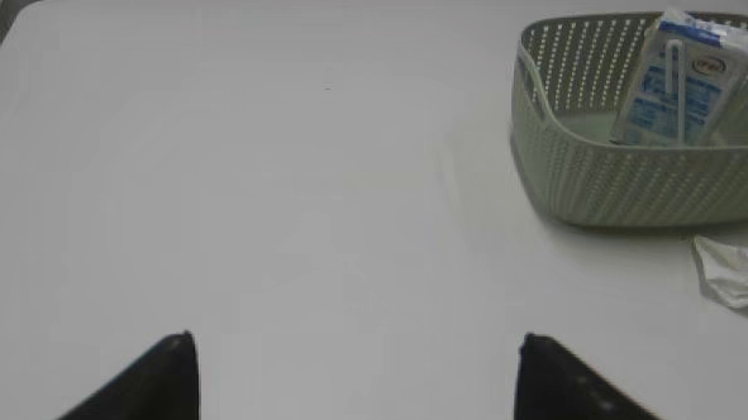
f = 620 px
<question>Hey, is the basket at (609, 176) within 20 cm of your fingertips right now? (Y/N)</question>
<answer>N</answer>
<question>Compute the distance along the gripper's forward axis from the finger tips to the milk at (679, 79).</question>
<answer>35.4 cm</answer>
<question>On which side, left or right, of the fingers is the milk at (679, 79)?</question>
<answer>right</answer>
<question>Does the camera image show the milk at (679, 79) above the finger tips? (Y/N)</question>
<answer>Y</answer>
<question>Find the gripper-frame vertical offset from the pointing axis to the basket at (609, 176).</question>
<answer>down by 5.1 cm</answer>
